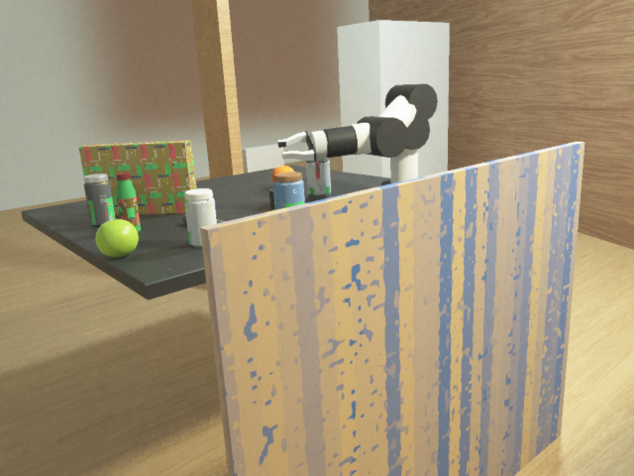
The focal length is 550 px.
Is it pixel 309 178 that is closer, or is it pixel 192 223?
pixel 192 223

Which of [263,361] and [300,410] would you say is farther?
[300,410]

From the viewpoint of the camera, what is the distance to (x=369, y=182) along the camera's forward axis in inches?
68.52

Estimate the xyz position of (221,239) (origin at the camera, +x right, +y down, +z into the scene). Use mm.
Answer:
(-124, 2, 708)

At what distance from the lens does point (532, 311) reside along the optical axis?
4.249 ft

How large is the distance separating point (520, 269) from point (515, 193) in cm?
18.1

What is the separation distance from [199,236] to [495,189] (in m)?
0.608

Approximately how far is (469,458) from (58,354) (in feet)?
5.451

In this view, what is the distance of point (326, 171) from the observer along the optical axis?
1517 mm

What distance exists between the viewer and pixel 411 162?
1.491 meters

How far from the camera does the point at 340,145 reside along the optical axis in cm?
132.5

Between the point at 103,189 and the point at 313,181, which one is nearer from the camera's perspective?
the point at 103,189

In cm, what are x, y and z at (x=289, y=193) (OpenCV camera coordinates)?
(-6.2, -10.0, 124.1)

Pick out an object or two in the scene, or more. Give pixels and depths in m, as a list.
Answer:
- bottle (127, 200): 1.264 m
- box (148, 170): 1.435 m
- jar (288, 189): 1.239 m

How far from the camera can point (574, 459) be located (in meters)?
1.436

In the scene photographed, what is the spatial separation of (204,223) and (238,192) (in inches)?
23.08

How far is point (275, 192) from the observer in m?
1.256

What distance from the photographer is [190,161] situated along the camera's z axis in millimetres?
1447
